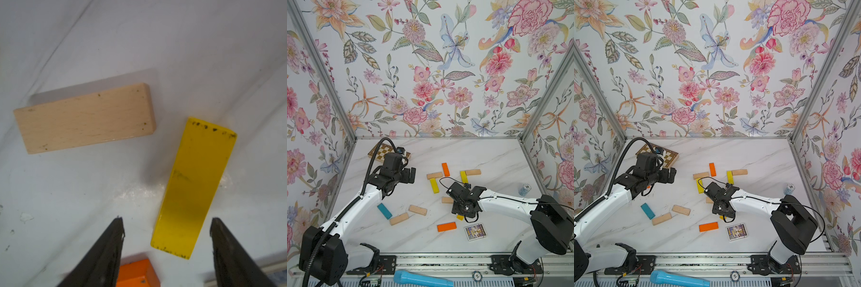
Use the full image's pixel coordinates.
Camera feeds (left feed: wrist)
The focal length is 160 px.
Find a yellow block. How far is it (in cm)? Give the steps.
Pixel: (195, 183)
Edge pixels: (169, 253), (213, 124)
Span in pixels = sqrt((213 - 169)^2 + (253 - 124)^2) = 136 px
Real span ≈ 8.8 cm
Distance from the camera = focal length * real span / span in pixels = 160 * 8.8 / 136 = 10.4 cm
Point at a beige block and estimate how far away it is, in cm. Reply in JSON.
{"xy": [85, 119], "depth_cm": 10.1}
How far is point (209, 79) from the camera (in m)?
0.10
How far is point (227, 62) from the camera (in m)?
0.10
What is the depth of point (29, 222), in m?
0.14
